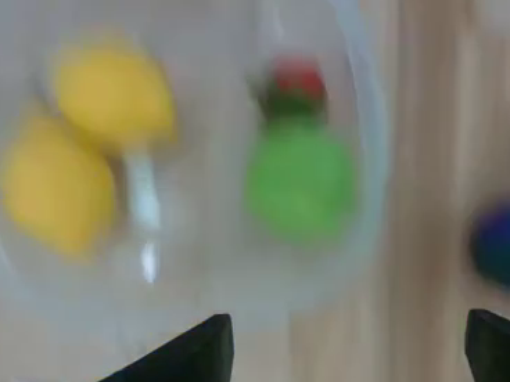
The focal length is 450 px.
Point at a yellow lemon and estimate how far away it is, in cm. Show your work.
Pixel: (57, 179)
Endpoints: (28, 233), (85, 146)
Size in pixels = sqrt((85 - 28)^2 + (233 - 146)^2) = 104 px
Actual size: about 4.1 cm
Depth = focal length * actual size / size in pixels = 450 * 4.1 / 104 = 17.7 cm
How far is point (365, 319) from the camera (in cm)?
24.0
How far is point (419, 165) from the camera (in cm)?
24.3
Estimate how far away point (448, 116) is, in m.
0.244
